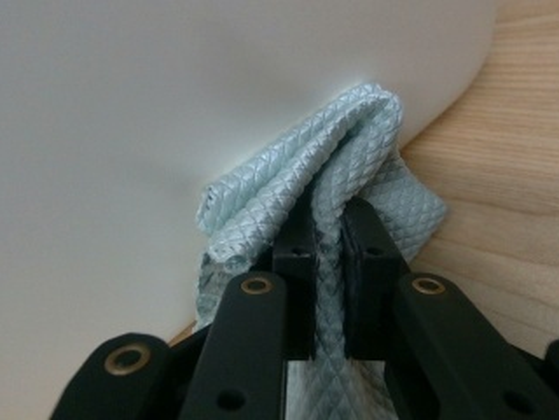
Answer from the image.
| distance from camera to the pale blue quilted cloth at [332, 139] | 9.4 cm |
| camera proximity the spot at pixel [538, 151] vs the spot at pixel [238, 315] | the spot at pixel [238, 315] |
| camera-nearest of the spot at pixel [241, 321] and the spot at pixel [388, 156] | the spot at pixel [241, 321] |
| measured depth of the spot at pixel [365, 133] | 9.7 cm |
